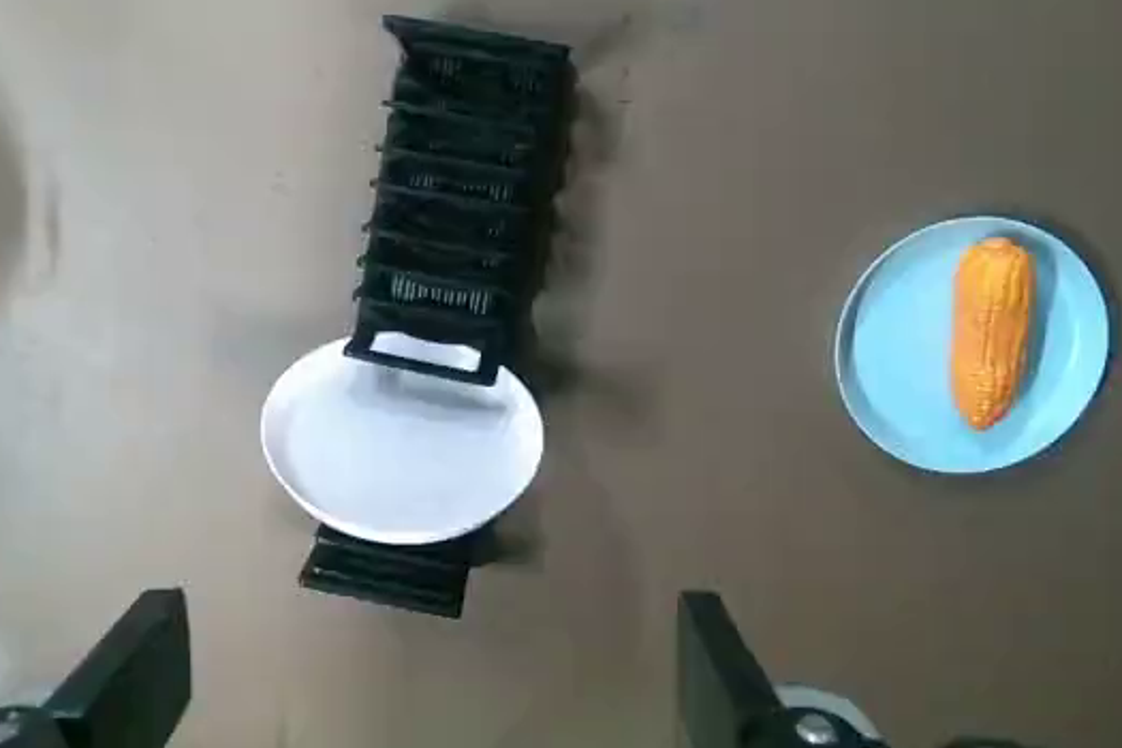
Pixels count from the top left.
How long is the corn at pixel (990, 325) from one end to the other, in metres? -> 0.136m
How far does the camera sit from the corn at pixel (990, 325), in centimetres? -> 56.4cm
